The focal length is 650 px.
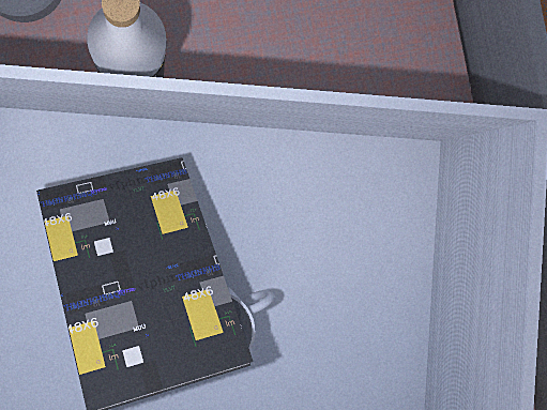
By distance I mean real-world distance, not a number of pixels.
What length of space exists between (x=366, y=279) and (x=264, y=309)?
136mm

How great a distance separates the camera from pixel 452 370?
79.7 cm

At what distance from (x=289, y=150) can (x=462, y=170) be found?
20.9cm

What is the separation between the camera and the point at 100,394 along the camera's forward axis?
0.60 meters

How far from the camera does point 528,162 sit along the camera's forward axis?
2.191 feet

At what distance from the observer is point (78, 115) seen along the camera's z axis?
0.78m

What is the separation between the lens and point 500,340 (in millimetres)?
698

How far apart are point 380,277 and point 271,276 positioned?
142mm

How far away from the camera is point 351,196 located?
33.35 inches

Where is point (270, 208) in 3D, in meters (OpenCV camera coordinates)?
(-0.004, 0.004, 0.828)

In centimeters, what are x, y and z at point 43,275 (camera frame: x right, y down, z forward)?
(-28.2, 8.7, 77.8)

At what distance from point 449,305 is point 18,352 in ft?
1.73

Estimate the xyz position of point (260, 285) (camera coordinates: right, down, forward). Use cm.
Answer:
(-1.7, 10.1, 82.6)

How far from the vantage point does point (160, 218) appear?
697 millimetres

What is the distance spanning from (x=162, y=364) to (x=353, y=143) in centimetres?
38.3

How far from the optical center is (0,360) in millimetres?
769

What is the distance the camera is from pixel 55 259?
2.147 ft
